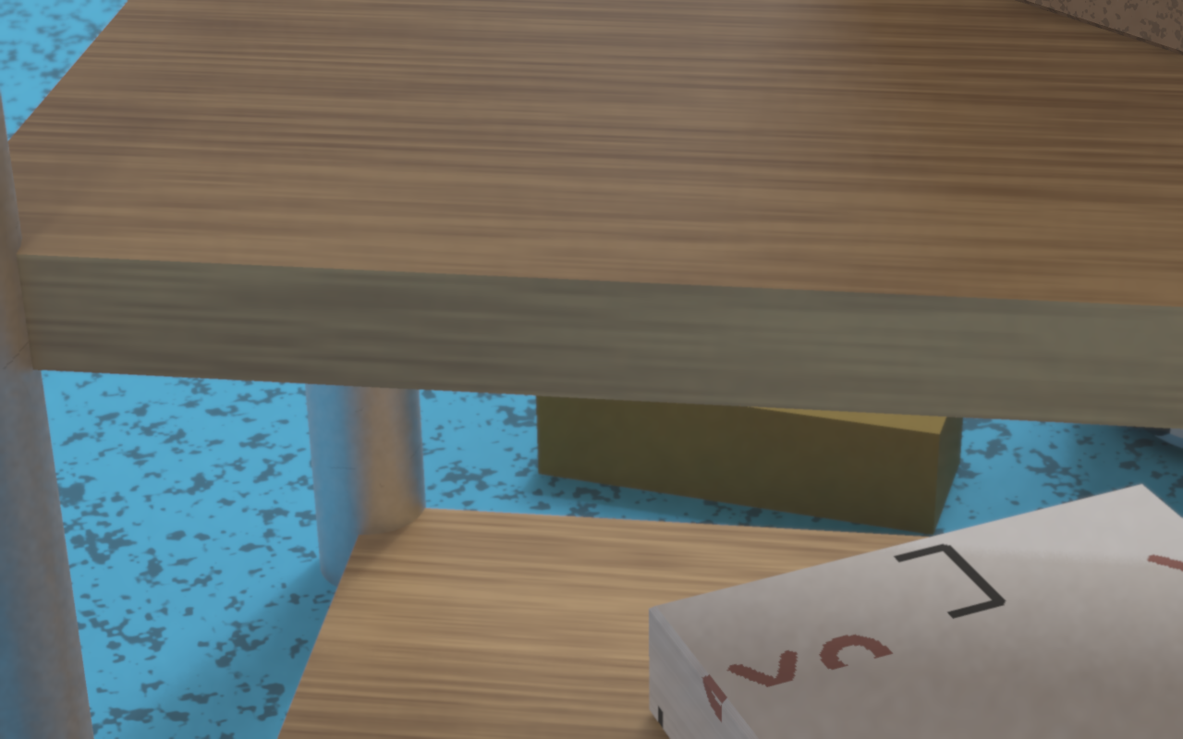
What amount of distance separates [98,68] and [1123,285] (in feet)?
0.379

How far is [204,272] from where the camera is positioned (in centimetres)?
22.4

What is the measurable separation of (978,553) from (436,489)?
0.121 metres

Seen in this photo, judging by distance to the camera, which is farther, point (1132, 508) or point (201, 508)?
point (201, 508)

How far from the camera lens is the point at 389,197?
236 millimetres

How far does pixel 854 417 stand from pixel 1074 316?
0.224 meters

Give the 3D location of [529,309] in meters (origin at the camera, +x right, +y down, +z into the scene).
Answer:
(-0.006, -0.005, 0.221)

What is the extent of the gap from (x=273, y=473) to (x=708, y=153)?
0.779ft

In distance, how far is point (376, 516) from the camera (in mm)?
422

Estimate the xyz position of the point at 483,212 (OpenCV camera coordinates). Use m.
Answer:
(-0.010, -0.015, 0.232)

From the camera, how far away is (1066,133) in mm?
246

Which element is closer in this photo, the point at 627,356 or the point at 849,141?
the point at 627,356

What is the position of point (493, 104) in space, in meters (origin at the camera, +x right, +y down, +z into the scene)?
(-0.010, -0.028, 0.255)

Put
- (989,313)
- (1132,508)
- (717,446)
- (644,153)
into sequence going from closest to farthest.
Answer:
1. (989,313)
2. (644,153)
3. (1132,508)
4. (717,446)

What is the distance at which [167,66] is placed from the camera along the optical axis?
26.7cm

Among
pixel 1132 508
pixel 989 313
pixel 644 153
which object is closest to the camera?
pixel 989 313

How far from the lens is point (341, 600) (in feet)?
1.331

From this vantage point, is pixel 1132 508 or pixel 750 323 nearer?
pixel 750 323

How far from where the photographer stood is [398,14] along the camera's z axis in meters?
0.279

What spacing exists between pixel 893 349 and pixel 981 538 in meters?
0.169

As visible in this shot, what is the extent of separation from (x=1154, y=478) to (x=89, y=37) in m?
0.342

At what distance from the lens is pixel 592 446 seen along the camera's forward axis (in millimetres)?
457

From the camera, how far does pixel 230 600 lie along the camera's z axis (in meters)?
0.428
